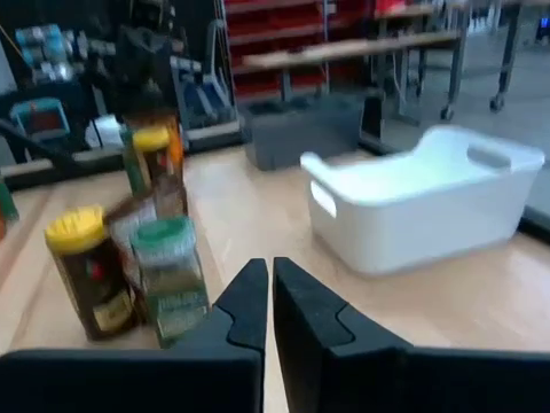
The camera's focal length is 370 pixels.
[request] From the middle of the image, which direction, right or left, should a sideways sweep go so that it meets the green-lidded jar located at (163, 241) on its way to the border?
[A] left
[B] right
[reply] A
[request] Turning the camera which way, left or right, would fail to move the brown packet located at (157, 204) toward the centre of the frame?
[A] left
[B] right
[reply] B
